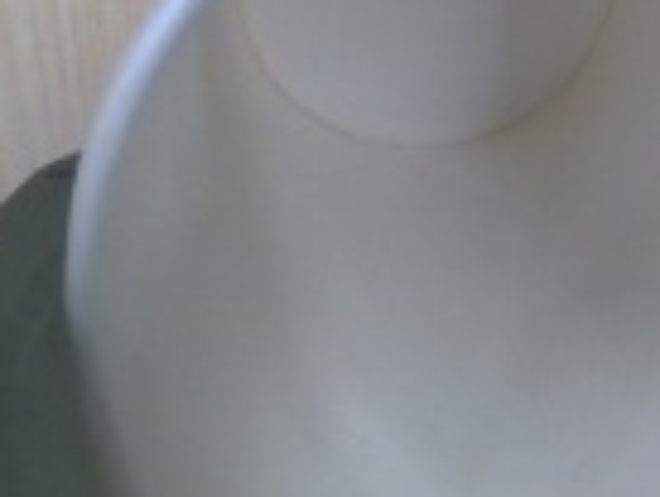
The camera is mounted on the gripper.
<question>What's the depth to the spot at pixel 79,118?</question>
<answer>~6.8 inches</answer>
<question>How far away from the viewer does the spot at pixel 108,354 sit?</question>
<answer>~3.0 inches</answer>
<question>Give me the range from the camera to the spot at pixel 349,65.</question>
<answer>~6.2 inches</answer>
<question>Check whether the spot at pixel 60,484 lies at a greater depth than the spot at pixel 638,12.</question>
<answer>no</answer>
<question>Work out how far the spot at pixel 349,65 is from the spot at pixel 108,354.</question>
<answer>~3.6 inches</answer>
